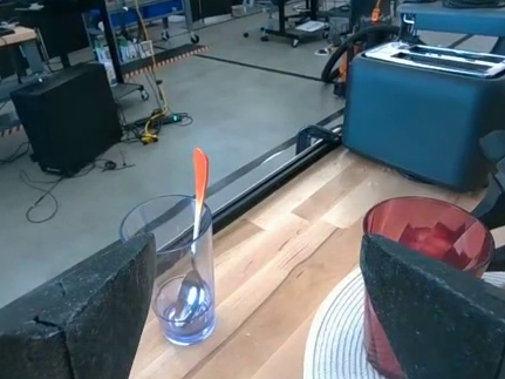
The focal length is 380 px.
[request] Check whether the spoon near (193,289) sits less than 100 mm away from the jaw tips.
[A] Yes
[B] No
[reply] B
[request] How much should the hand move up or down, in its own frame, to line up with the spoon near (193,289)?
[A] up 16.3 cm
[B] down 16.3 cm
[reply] B
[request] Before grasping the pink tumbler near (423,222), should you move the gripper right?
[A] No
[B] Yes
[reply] B
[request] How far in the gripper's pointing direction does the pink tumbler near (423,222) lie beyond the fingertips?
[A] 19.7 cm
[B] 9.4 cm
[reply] A
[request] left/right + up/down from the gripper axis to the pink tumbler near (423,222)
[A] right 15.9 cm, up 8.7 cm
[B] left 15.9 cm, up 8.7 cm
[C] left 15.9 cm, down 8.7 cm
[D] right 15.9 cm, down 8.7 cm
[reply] D
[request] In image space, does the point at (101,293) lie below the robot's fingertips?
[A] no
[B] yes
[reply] B
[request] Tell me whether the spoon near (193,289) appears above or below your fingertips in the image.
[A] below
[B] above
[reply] A
